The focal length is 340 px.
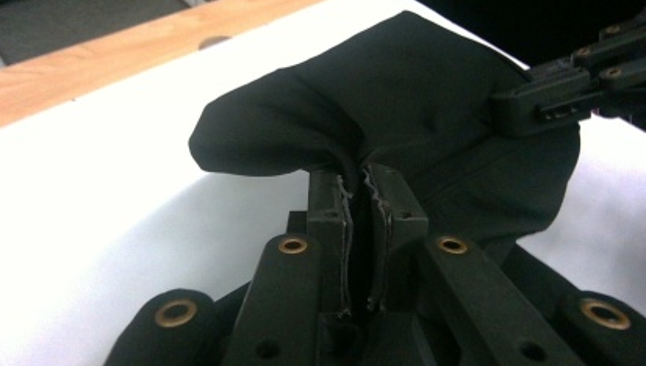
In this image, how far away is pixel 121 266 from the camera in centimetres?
20.2

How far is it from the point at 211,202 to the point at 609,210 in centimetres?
32.2

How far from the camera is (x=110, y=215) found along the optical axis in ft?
0.718

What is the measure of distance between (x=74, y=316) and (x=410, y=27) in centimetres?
23.6

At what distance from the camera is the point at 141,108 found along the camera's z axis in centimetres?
27.4

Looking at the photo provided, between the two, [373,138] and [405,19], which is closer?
[373,138]

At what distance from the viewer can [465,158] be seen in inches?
6.45

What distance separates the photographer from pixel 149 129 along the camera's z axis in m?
0.263

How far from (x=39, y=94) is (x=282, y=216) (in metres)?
0.247

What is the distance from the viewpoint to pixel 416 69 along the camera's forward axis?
16.2 centimetres

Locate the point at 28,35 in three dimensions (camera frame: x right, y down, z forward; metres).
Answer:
(-1.038, -0.522, 1.184)

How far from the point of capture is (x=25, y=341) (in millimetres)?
174

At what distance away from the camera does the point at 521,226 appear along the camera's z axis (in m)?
0.166

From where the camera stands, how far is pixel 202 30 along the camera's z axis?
377mm

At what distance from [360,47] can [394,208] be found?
0.359 feet

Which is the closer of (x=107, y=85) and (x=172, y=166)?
(x=172, y=166)

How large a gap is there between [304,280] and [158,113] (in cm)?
25.8

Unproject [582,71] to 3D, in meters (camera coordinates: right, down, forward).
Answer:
(0.118, -0.051, 0.153)

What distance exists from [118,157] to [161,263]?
9.3cm

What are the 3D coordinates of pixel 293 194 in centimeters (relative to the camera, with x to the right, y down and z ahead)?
(-2.2, 0.9, 24.8)

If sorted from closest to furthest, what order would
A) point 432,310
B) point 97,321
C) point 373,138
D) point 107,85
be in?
point 432,310 → point 373,138 → point 97,321 → point 107,85

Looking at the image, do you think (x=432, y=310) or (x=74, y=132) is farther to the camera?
(x=74, y=132)

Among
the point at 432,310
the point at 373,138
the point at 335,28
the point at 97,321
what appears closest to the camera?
the point at 432,310
